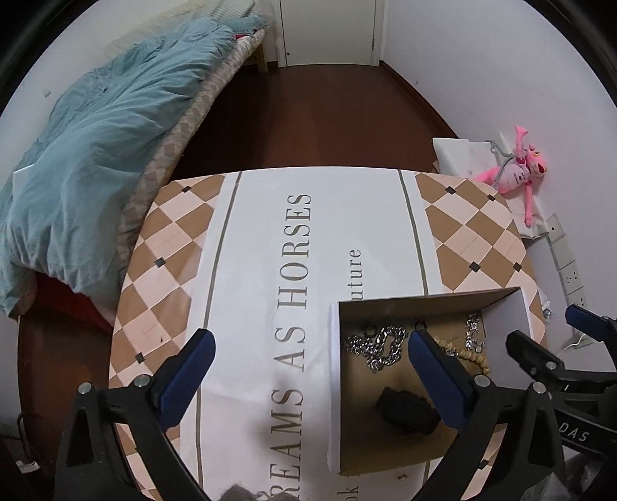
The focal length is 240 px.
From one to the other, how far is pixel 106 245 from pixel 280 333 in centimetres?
27.2

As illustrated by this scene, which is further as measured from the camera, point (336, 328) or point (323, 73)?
point (323, 73)

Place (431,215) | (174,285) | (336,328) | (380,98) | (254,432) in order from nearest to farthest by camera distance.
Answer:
(336,328)
(254,432)
(174,285)
(431,215)
(380,98)

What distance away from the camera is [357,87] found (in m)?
1.341

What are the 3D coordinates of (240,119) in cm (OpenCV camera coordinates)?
(-40.8, -83.6, 116.7)

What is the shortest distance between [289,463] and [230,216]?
28.1cm

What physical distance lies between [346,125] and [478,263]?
3.655 ft

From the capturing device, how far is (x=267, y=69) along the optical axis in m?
1.554

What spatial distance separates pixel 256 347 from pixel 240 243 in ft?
0.385

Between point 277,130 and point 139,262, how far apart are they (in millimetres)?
1077

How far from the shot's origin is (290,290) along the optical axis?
23.4cm

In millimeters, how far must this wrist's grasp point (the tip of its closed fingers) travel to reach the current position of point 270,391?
109

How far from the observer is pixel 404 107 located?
3.952 ft

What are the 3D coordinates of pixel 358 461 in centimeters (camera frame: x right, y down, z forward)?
(4.4, 18.3, 15.6)

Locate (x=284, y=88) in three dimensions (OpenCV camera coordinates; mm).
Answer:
(-180, -1242, 1356)

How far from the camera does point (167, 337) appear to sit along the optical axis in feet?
0.700

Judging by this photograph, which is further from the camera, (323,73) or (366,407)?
(323,73)

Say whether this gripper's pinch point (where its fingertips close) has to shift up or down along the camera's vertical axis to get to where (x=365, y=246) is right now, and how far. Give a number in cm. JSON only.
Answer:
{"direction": "up", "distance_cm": 5.2}

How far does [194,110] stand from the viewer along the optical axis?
0.476m

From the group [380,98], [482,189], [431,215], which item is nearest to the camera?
[431,215]

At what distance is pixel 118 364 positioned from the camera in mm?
195

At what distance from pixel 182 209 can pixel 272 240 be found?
147 mm

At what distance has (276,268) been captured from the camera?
245mm

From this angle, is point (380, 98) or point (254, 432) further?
point (380, 98)

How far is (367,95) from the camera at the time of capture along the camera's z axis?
50.07 inches

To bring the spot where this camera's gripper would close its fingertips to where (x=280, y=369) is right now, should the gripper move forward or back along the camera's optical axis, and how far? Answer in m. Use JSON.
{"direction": "forward", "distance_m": 0.070}

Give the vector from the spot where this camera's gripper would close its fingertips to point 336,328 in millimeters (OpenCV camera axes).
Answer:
(17, 7, 16)
